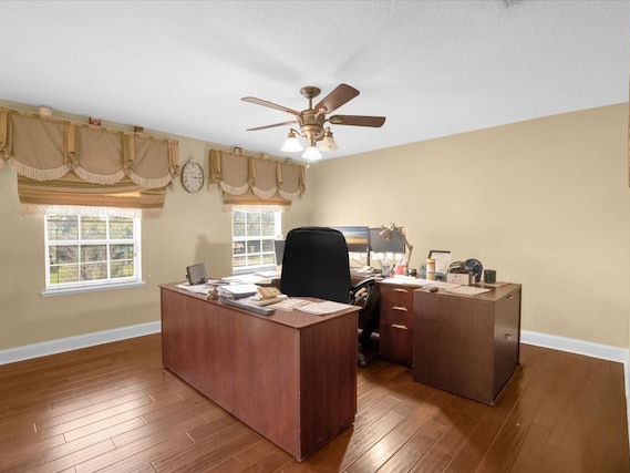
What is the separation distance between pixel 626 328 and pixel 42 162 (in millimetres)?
5668

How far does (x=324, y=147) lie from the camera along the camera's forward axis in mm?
2706

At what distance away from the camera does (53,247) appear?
3339 mm

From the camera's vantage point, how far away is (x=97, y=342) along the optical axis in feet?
11.5

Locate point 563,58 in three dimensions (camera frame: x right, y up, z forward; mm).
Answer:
(1710, 1230, 2204)

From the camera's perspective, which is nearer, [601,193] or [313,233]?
[313,233]

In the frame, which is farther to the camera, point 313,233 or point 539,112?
point 539,112

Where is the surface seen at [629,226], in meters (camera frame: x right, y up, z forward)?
(2.88, 0.09, 2.92)

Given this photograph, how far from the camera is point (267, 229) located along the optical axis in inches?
205

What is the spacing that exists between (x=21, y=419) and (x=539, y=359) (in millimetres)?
4162

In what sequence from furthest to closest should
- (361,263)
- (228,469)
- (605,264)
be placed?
(361,263) > (605,264) > (228,469)

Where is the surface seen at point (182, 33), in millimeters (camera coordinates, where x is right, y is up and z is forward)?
(-804, 1227, 1963)

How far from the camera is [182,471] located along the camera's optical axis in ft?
5.49

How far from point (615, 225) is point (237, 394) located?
361 cm

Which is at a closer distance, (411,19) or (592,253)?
(411,19)

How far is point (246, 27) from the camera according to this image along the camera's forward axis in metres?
1.90

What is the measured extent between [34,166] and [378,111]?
3313 millimetres

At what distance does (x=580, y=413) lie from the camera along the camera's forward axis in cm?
215

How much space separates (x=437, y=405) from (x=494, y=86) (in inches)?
100

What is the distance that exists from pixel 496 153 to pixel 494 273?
5.44 ft

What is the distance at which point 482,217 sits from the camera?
378cm

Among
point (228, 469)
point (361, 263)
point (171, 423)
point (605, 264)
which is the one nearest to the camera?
point (228, 469)

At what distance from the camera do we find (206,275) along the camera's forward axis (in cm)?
285
